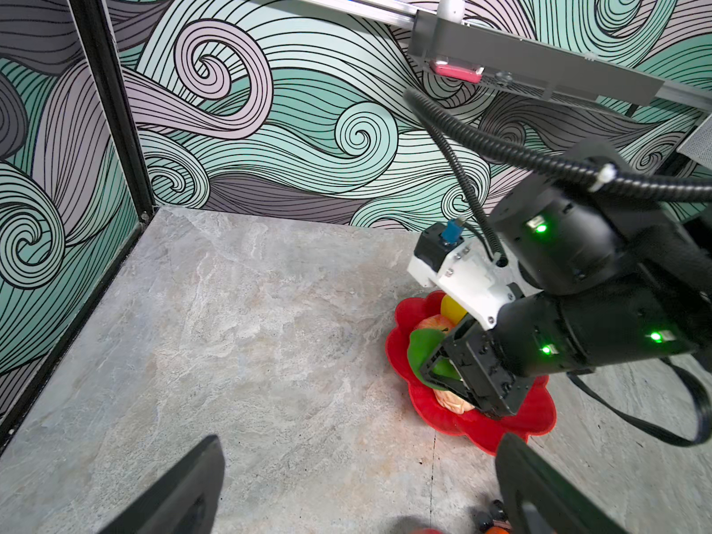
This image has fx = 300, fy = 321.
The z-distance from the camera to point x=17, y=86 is 37.2 centimetres.
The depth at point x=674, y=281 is 15.5 centimetres.
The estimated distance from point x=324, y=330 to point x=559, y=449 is 37.9 centimetres.
